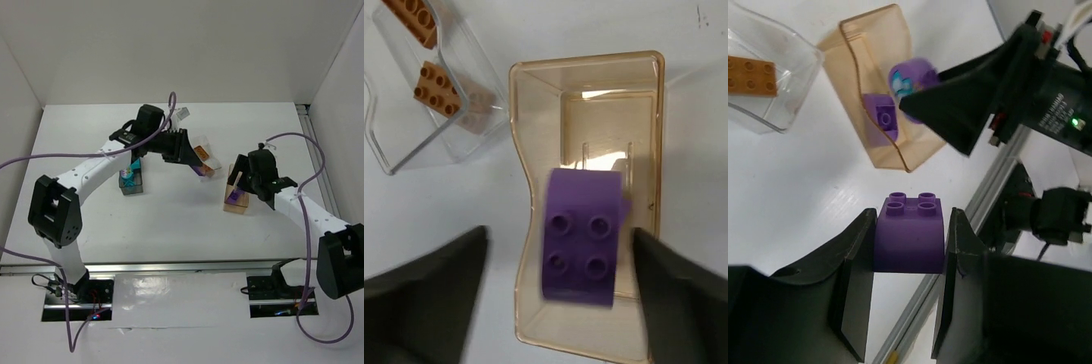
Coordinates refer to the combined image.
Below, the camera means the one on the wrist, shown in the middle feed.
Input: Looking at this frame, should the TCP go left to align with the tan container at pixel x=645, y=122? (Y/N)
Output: N
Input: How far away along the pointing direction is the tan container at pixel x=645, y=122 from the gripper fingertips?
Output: about 0.090 m
